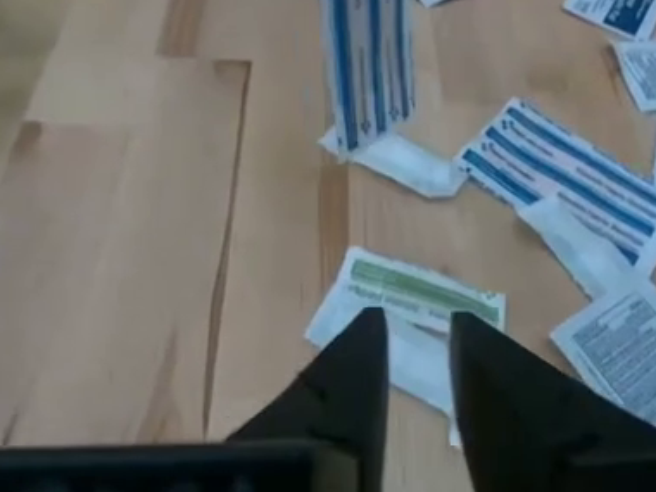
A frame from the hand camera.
**Question:** Who is nearer to the camera, the green-printed packet at pixel (x=411, y=301) or the spot at pixel (x=359, y=356)?
[A] the green-printed packet at pixel (x=411, y=301)
[B] the spot at pixel (x=359, y=356)
**Answer:** B

**Question:** distance camera the spot at pixel (x=353, y=216)
[A] 366 mm
[B] 73 mm
[C] 125 mm
[D] 214 mm
**Answer:** D

**Question:** Between the spot at pixel (x=639, y=334) and the spot at pixel (x=168, y=142), which is further from where the shot was taken?
[A] the spot at pixel (x=168, y=142)
[B] the spot at pixel (x=639, y=334)
**Answer:** A

**Question:** does the spot at pixel (x=606, y=232) exceed 100 mm in distance from the camera
[A] No
[B] Yes
**Answer:** B

